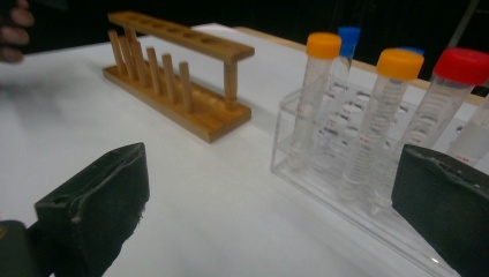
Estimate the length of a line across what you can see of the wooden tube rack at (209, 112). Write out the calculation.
True size ≈ 10.1 cm
Edge pixels: (165, 113), (190, 29)
Apparent size = √((190 - 165)² + (113 - 29)²) = 88 px
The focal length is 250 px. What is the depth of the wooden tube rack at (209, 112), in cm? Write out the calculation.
Distance = focal length · true size / apparent size = 250 · 10.1 / 88 = 28.7 cm
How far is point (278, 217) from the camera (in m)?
0.192
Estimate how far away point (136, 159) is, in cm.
7.4
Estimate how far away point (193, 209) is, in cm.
19.5
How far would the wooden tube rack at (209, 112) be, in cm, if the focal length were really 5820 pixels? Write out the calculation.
Distance = focal length · true size / apparent size = 5820 · 10.1 / 88 = 668.0 cm
